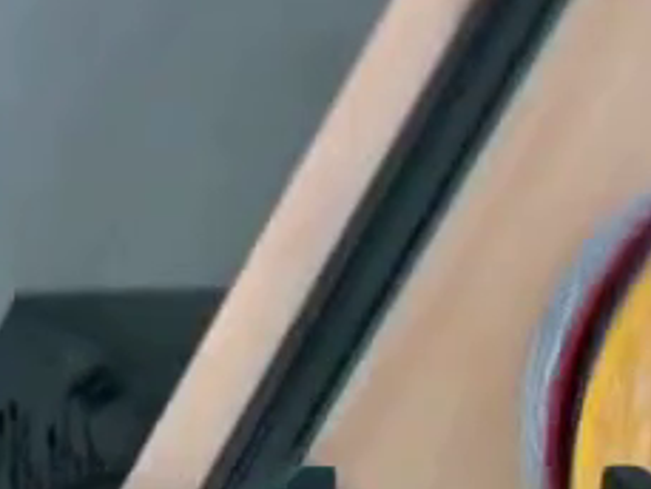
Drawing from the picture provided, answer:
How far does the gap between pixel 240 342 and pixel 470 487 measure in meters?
0.09

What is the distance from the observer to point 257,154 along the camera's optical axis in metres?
1.02

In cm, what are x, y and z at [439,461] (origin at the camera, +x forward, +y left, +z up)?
(26.3, -3.3, -6.4)

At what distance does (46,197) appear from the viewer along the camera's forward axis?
1067 millimetres

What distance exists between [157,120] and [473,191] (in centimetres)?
81.6

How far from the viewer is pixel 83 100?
107.0cm

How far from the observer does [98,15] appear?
1.08 meters

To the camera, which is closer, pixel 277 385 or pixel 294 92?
pixel 277 385

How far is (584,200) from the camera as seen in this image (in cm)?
26.0

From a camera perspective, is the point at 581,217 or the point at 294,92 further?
the point at 294,92

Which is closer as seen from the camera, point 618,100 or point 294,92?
point 618,100

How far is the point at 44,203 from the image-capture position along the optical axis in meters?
1.07

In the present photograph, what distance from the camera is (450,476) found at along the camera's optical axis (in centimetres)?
26.2

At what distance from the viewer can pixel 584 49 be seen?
0.27 m

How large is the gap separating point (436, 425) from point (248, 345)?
75 mm

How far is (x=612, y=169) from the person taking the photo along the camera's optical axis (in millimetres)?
258

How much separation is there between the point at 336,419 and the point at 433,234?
6.4 cm

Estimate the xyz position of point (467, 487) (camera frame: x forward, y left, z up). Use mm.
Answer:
(260, -41, -71)

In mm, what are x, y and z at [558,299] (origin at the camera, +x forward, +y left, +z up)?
(258, -66, -16)

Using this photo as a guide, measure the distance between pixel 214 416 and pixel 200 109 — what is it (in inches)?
29.96

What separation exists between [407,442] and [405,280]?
4.9cm
